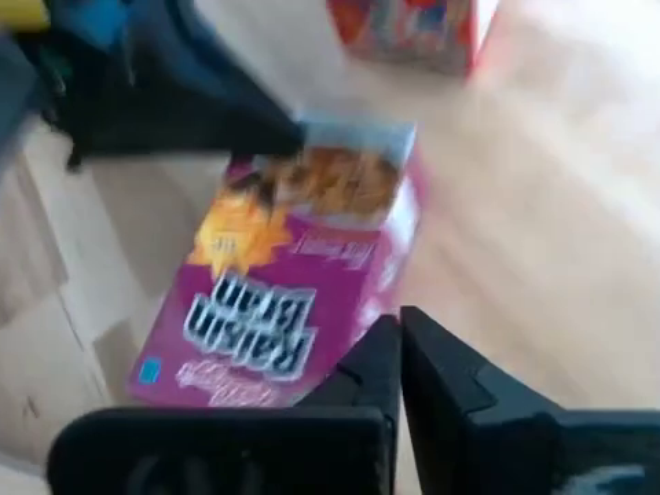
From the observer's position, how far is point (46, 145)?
28.0cm

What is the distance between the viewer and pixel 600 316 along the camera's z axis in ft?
0.520

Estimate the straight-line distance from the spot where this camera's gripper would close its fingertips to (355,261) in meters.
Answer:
0.048

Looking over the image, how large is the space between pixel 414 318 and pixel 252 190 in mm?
102

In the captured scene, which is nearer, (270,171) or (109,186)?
(270,171)

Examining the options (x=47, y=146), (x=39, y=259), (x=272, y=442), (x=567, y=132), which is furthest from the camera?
(x=47, y=146)

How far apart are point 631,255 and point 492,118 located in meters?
0.083

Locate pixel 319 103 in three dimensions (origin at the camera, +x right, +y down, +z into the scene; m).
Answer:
(-0.005, -0.074, 0.231)

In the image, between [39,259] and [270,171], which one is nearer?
[270,171]

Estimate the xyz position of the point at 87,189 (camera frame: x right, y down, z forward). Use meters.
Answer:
(-0.135, -0.033, 0.256)

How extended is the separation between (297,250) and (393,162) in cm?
4.8

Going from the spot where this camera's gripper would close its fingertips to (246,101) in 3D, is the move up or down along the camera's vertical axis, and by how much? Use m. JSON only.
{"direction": "up", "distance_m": 0.072}

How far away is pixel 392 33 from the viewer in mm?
208

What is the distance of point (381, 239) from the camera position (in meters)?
0.156

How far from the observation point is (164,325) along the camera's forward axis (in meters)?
0.165

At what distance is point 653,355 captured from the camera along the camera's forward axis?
0.149 metres

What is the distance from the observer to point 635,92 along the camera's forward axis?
18.5 centimetres

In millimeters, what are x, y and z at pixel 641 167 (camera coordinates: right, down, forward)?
(127, -33, 173)

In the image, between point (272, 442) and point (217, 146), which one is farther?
point (217, 146)

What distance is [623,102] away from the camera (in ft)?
0.609

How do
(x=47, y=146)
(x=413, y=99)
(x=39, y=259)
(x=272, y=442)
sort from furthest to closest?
(x=47, y=146) → (x=39, y=259) → (x=413, y=99) → (x=272, y=442)

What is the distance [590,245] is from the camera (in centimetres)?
16.8

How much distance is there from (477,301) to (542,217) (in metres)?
0.044

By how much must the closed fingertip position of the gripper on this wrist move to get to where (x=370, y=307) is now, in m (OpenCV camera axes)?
(-0.003, 0.002, 0.048)

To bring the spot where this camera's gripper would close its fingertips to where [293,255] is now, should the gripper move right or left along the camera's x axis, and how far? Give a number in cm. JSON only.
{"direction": "left", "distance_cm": 3.0}

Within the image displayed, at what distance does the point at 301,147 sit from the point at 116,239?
0.120 meters

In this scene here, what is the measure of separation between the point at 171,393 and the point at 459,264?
0.388ft
